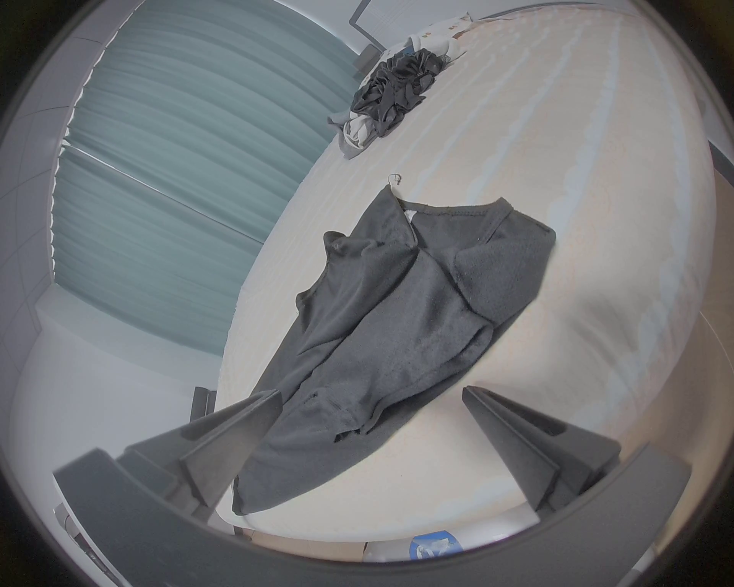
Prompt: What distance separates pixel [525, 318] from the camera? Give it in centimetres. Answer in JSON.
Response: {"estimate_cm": 8.9}

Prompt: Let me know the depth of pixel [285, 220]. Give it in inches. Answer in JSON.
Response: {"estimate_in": 34.8}

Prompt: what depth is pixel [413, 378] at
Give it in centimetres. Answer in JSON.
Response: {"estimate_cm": 11.5}

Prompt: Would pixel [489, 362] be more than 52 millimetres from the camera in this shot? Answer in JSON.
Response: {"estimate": true}

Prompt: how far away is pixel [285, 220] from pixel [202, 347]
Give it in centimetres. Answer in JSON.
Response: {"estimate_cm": 214.0}

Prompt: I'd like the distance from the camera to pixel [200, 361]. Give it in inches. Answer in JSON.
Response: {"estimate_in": 72.3}

